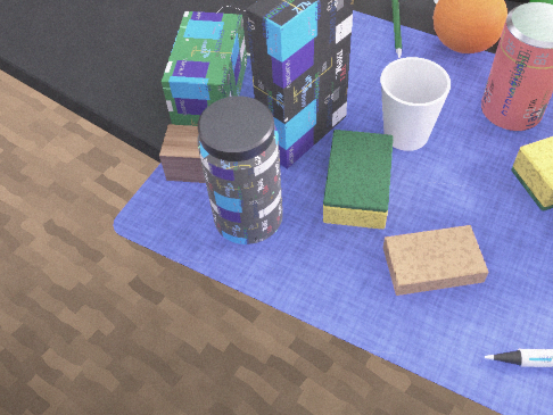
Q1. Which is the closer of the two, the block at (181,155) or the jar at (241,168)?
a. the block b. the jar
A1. b.

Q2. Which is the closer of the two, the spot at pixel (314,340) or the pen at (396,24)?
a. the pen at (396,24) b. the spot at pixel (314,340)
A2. a.

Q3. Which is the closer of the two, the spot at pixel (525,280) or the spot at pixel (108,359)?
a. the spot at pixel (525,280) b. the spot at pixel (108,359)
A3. a.

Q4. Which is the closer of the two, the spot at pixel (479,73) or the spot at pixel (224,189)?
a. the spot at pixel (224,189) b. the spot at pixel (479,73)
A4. a.

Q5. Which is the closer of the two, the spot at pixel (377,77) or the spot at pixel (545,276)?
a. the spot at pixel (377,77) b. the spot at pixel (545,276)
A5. b.

